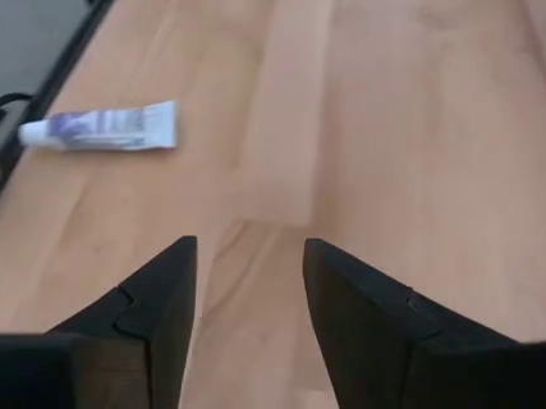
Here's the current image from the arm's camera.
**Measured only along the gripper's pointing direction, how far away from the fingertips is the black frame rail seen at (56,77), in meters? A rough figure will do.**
0.24 meters

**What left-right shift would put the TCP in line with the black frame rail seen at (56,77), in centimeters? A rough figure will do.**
left by 14 centimeters

